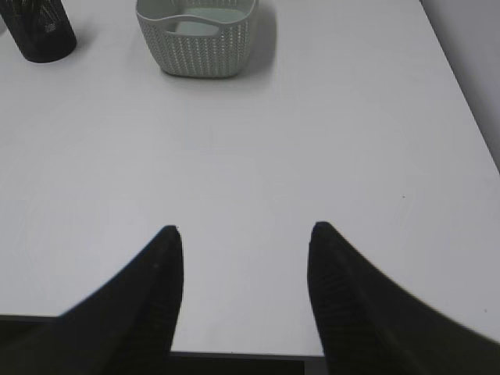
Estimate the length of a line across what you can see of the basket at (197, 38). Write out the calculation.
Actual size ≈ 13.3 cm
Edge pixels: (145, 39), (251, 39)
Size in pixels = 251 - 145 = 106 px
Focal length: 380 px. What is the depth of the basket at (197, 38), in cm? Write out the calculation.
Distance from the camera = focal length · actual size / size in pixels = 380 · 13.3 / 106 = 47.7 cm
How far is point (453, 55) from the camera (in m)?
0.555
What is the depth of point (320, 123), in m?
0.467
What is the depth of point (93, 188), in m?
0.409
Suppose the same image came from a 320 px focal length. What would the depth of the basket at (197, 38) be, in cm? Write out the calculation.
Distance from the camera = focal length · actual size / size in pixels = 320 · 13.3 / 106 = 40.2 cm
